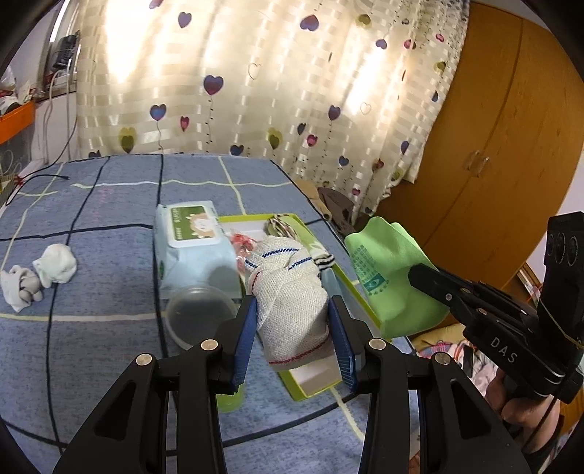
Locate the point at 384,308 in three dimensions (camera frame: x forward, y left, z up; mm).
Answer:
(163, -75, -51)

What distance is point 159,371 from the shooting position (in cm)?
6.3

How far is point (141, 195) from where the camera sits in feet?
1.187

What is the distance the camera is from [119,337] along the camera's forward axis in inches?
7.06

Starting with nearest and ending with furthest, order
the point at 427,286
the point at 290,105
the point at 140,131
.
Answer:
the point at 427,286, the point at 140,131, the point at 290,105

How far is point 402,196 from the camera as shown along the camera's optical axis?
96.5cm

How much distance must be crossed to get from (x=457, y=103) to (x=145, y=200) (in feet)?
3.820

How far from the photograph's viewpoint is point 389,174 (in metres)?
0.889

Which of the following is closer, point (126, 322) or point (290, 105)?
point (126, 322)

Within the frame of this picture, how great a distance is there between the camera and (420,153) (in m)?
0.840

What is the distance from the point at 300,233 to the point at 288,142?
0.465m

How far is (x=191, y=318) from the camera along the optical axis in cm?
18.4

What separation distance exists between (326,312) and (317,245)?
24.8 cm

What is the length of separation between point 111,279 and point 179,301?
13.3 cm

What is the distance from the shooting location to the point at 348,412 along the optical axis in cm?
20.2

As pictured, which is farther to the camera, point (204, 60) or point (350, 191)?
point (350, 191)

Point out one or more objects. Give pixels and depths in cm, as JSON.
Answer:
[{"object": "coarse-woven rolled towel", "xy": [288, 292], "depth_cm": 11.2}]

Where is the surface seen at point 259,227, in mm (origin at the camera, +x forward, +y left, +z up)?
(388, 54, 30)
